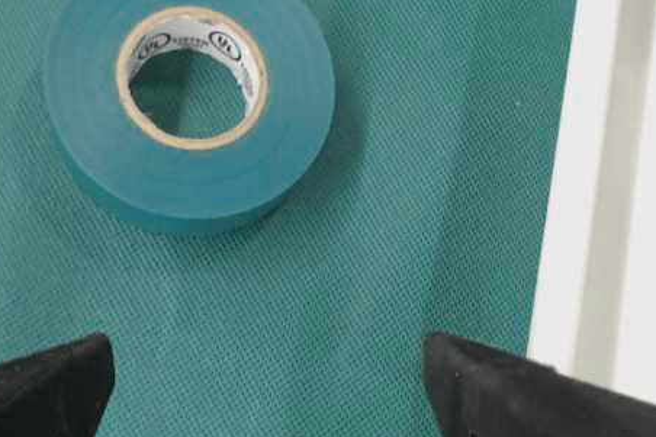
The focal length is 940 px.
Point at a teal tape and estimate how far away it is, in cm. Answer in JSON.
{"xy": [170, 189], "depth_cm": 22.0}
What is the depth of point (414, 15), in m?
0.259
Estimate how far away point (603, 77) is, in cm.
21.8
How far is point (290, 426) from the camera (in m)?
0.235
